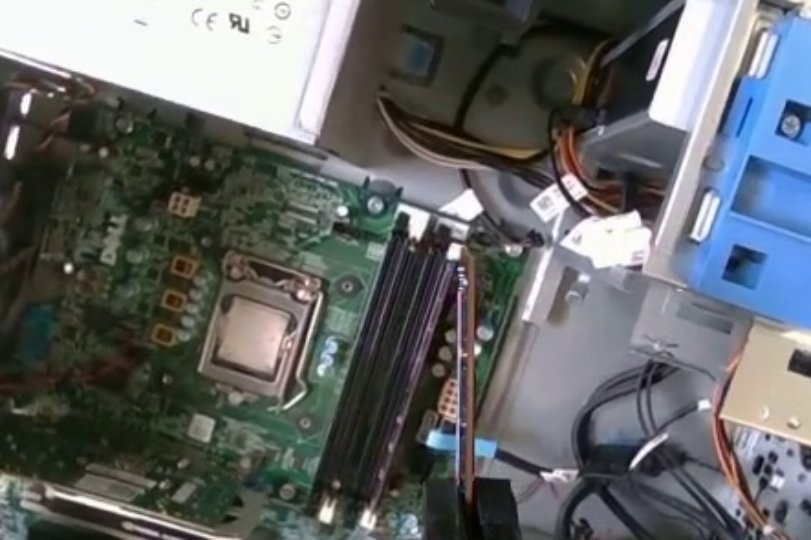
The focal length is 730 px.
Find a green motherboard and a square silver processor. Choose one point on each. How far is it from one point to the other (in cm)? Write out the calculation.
Green motherboard: pixel (207, 271), depth ≈ 36.8 cm
Square silver processor: pixel (268, 304), depth ≈ 36.5 cm
Difference across the image ≈ 3.5 cm
Depth difference = 36.8 - 36.5 = 0.3 cm
Distance = √(difference across the image² + depth difference²) = √(3.5² + 0.3²) = 3.5 cm
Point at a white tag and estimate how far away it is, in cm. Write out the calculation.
Pixel: (548, 204)
Opposite edges: (537, 212), (579, 183)
Size in pixels = √((579 - 537)² + (212 - 183)²) = 51 px
Real size ≈ 2.4 cm
Distance = focal length · real size / size in pixels = 730 · 2.4 / 51 = 34.4 cm
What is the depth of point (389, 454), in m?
0.365
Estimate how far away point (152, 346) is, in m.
0.374
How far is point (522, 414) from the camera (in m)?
0.390
